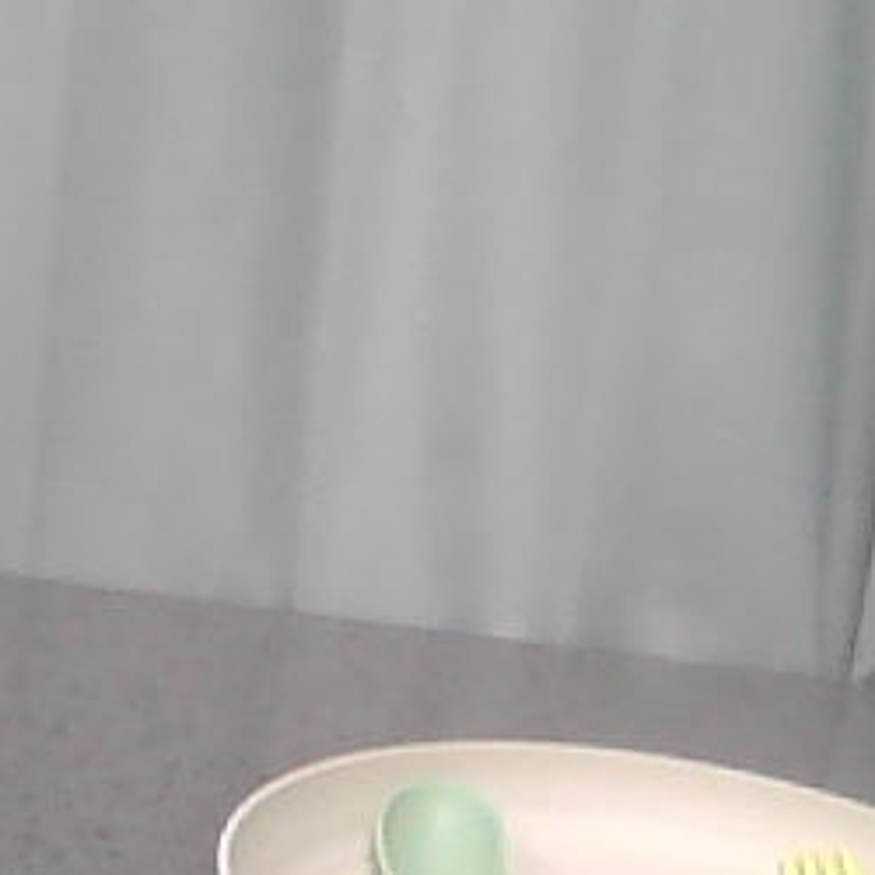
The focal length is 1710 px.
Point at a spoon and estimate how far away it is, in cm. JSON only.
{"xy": [439, 834], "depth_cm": 46.1}
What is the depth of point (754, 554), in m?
0.779
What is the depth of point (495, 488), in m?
0.773
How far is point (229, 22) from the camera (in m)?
0.724
